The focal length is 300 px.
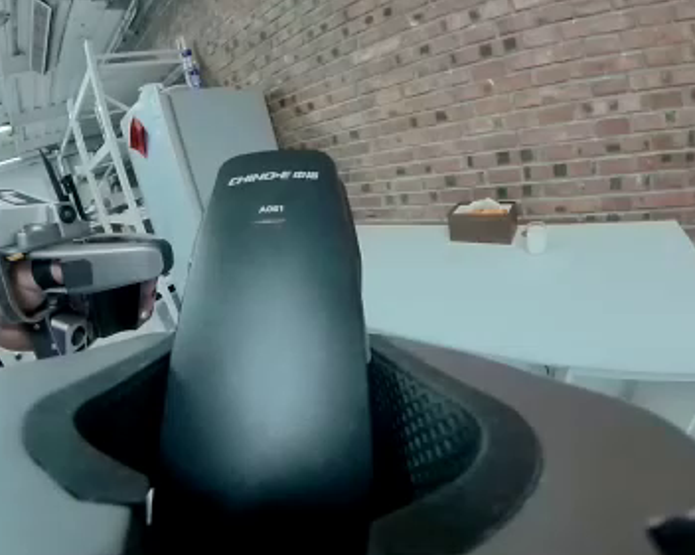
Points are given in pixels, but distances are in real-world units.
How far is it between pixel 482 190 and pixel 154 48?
2.401m

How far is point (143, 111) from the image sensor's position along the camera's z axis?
85.7 centimetres

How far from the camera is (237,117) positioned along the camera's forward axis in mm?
1079

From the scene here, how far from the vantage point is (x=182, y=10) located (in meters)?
1.182

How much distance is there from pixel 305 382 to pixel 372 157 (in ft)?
3.988

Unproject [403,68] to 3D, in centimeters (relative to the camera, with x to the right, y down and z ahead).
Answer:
(23.7, -73.0, 91.0)

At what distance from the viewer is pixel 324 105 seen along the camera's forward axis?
3.755ft

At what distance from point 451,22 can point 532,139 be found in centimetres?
46.4

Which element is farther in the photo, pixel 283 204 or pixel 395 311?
pixel 395 311

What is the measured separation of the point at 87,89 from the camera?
3.446ft

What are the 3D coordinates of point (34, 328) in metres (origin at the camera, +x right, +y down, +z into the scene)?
(-0.247, 0.062, 0.169)

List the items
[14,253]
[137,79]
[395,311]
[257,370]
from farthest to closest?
[137,79] → [395,311] → [14,253] → [257,370]

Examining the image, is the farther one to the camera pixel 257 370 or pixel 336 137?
pixel 336 137

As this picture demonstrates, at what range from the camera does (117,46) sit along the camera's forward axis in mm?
1542

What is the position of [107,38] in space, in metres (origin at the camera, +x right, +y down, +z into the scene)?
(-1.980, -1.927, 1.437)

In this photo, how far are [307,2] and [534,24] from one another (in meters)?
0.885

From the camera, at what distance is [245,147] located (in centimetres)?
114.0

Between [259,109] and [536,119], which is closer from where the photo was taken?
[536,119]

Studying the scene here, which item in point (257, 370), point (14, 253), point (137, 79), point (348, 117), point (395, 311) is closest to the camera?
point (257, 370)

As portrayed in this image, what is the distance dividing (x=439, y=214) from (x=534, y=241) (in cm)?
42.3

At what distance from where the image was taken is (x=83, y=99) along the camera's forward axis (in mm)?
1142

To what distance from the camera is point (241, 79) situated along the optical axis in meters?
1.274

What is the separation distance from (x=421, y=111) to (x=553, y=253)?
0.639 meters
